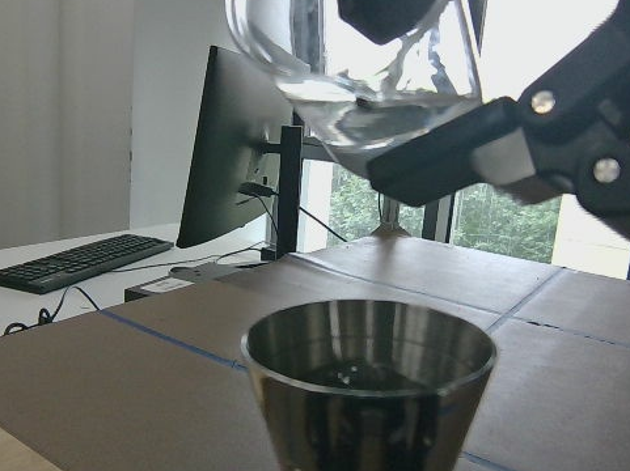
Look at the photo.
Q1. The jigger located at [367, 420] closer than 5 cm to the lens?
1) No
2) Yes
A1. 1

Q2. dist the spot at [313, 262] to the jigger located at [367, 420]?
1) 98.3 cm
2) 189.8 cm
A2. 1

Q3. How far from the camera would you say the spot at [46, 424] is?
1) 49.8 cm
2) 88.8 cm
A3. 1

Q4. How far is the spot at [101, 30] from where the picture was taken?
1) 448.4 cm
2) 224.7 cm
3) 895.0 cm
4) 1786.4 cm
A4. 2

Q5. Let me know whether the spot at [612, 326] is farther from the camera than 50 cm.
1) Yes
2) No
A5. 1

